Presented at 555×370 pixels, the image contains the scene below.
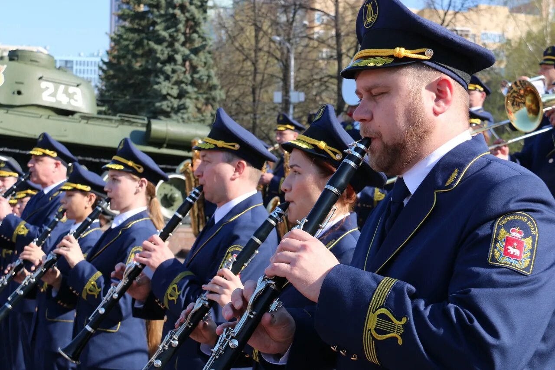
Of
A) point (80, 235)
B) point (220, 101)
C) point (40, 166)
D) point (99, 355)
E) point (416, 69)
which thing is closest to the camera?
point (416, 69)

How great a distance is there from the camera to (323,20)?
25.1 meters

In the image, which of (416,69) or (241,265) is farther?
(241,265)

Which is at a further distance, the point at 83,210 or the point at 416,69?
the point at 83,210

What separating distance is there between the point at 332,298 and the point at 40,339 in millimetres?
4239

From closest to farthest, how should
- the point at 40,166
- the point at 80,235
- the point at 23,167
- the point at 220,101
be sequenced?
1. the point at 80,235
2. the point at 40,166
3. the point at 23,167
4. the point at 220,101

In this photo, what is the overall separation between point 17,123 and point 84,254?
9.99m

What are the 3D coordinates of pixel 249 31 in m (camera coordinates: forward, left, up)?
(29.89, 1.24, 6.73)

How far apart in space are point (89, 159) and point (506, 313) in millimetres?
14635

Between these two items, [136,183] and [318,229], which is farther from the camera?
[136,183]

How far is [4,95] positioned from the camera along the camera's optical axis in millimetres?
15477

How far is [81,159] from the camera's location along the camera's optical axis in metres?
15.6

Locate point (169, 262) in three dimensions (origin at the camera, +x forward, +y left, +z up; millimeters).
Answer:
(3949, 624, -447)

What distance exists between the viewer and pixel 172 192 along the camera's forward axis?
53.3 feet

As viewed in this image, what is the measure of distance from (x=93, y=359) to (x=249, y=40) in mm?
25700

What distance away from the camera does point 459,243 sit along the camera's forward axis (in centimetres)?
194

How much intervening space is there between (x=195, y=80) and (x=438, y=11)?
30.9 ft

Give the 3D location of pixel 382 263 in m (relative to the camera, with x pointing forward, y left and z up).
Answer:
(2.14, -0.33, -0.25)

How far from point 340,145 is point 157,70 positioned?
2339cm

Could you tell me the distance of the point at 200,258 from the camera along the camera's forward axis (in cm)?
412

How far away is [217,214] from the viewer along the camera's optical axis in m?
4.30

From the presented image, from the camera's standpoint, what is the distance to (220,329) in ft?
8.54

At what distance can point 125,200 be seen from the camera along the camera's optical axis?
17.2 feet
